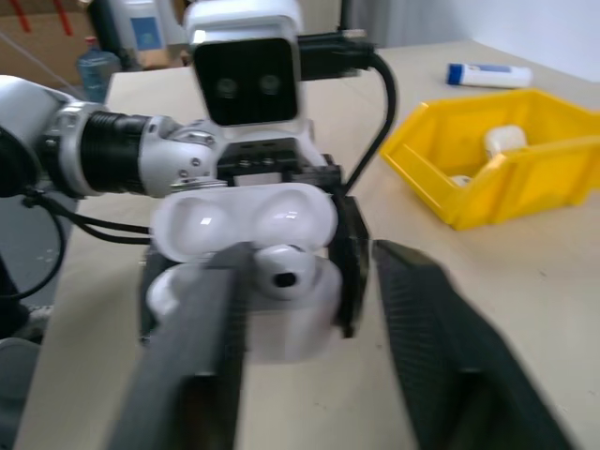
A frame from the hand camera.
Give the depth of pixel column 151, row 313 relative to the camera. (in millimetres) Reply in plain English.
Looks like 111 millimetres.
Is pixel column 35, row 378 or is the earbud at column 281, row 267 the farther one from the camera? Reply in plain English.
Pixel column 35, row 378, I'd say.
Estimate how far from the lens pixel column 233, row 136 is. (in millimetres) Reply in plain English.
Roughly 183 millimetres from the viewpoint.
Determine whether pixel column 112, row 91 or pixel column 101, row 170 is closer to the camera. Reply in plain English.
Pixel column 101, row 170, I think.
